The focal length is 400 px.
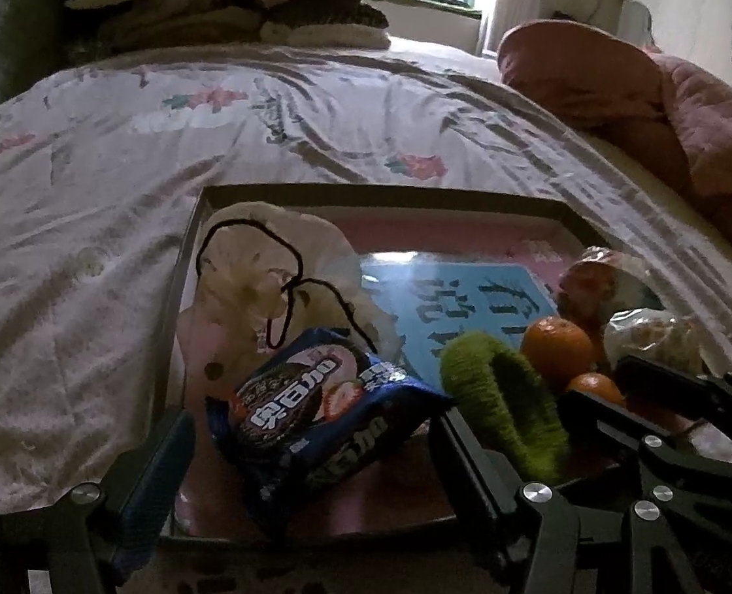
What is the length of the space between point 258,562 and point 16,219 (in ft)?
1.021

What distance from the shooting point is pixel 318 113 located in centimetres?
45.1

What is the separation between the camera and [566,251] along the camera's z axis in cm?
30.9

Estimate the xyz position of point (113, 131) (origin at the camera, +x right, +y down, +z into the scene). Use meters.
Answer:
(-0.274, -0.189, 0.357)

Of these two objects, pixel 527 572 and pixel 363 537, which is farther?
pixel 363 537

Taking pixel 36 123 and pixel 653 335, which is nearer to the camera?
pixel 653 335

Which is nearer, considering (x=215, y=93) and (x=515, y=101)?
(x=215, y=93)

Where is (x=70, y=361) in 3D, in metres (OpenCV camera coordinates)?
(-0.146, 0.032, 0.160)

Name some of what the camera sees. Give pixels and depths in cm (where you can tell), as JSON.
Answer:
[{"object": "pink quilt", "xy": [681, 133]}, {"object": "black-rimmed tray", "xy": [322, 194], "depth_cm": 27.5}, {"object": "blue cookie packet", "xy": [322, 414], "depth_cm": 12.0}, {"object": "floral sheet", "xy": [60, 184], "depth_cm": 27.4}, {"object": "black cord", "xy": [299, 275]}]

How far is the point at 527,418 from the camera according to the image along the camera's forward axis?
16.5cm

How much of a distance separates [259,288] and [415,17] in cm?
287.7

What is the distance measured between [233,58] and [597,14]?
318.2 cm

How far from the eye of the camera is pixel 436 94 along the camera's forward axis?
583mm

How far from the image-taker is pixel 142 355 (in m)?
0.175

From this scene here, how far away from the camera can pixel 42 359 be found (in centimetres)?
15.5

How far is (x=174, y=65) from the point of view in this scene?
0.579m

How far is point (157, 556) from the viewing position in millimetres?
110

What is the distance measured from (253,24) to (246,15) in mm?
37
